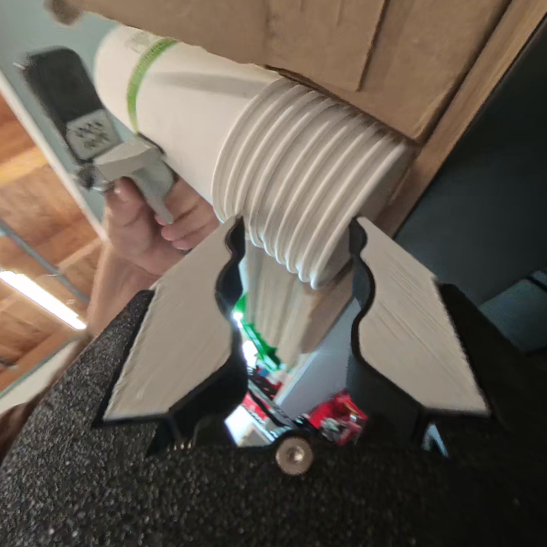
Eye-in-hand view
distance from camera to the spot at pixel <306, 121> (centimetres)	12.5
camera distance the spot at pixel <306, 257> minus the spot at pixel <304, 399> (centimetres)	-41.7
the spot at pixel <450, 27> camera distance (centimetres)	8.6
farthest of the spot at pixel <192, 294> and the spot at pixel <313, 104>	spot at pixel <313, 104>
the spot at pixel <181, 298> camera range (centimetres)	9.2
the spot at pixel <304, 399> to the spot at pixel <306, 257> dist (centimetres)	47.0
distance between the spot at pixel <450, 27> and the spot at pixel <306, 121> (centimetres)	5.6
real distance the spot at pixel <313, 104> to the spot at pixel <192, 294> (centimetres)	9.4
